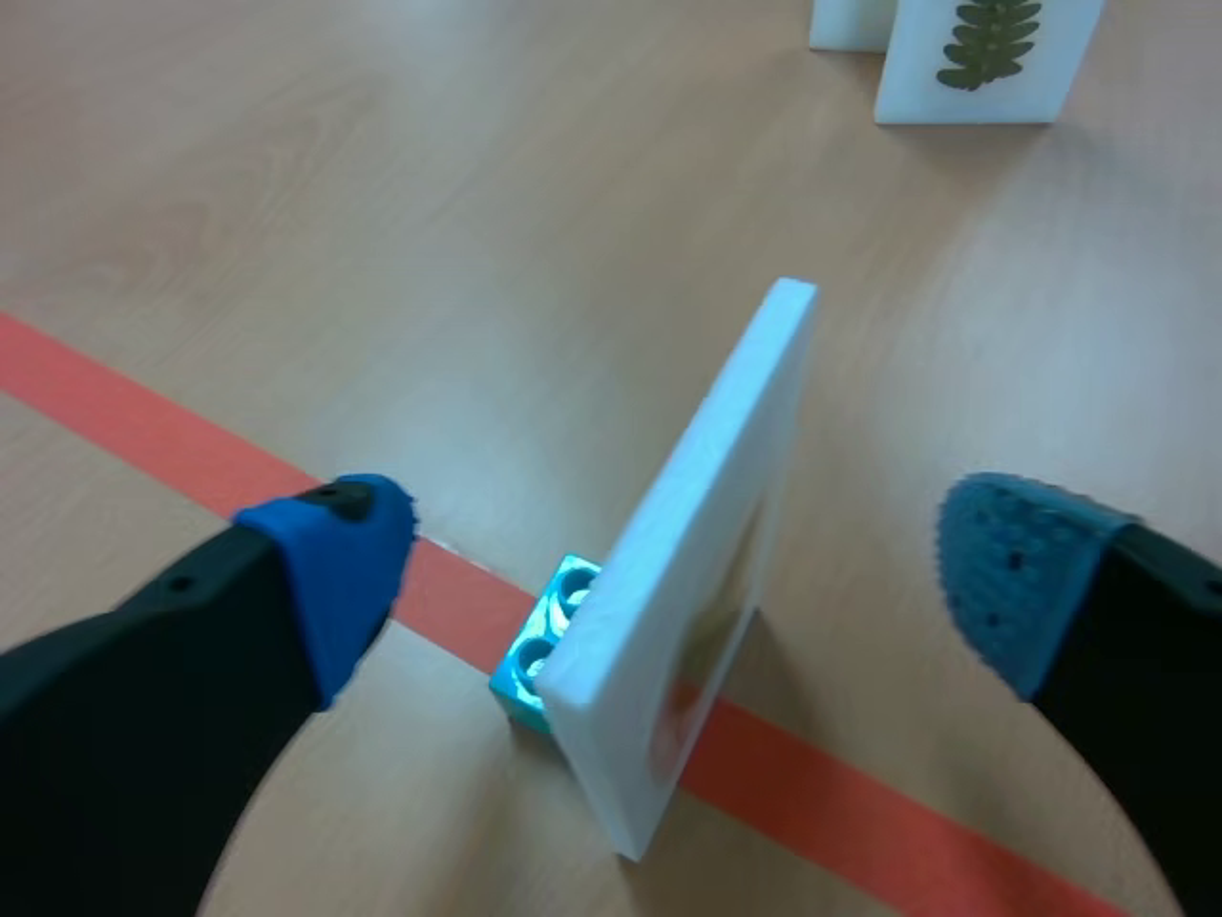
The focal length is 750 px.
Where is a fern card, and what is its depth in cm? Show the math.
Position in the image: (969, 62)
Opposite edges: (886, 62), (1081, 62)
Size in pixels = 1081 - 886 = 195 px
Real size: about 6.3 cm
Depth = focal length * real size / size in pixels = 750 * 6.3 / 195 = 24.2 cm
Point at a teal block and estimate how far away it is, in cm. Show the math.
Position in the image: (510, 682)
Opposite edges: (515, 720), (567, 554)
Size in pixels = sqrt((567 - 515)^2 + (720 - 554)^2) = 174 px
Real size: about 3.4 cm
Depth = focal length * real size / size in pixels = 750 * 3.4 / 174 = 14.7 cm
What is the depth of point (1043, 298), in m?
0.207
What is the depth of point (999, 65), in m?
0.247
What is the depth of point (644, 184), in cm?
23.5
